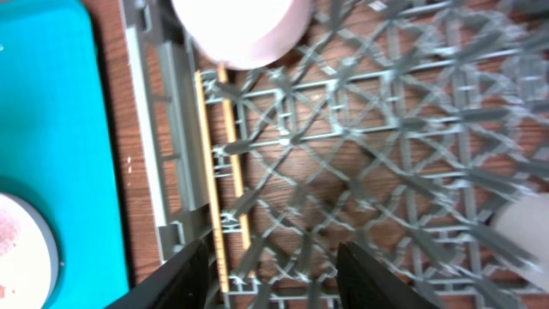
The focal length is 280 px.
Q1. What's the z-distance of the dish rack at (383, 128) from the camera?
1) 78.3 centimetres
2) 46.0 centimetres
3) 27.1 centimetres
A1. 3) 27.1 centimetres

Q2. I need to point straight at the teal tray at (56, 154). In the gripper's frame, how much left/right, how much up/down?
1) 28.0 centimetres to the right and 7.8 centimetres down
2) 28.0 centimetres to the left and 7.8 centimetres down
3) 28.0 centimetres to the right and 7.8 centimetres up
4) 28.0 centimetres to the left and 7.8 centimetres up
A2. 2) 28.0 centimetres to the left and 7.8 centimetres down

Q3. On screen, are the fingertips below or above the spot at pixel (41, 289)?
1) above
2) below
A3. 1) above

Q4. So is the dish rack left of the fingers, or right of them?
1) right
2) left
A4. 1) right

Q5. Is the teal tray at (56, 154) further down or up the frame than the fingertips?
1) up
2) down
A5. 1) up

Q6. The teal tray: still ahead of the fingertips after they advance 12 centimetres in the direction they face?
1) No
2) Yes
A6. 2) Yes

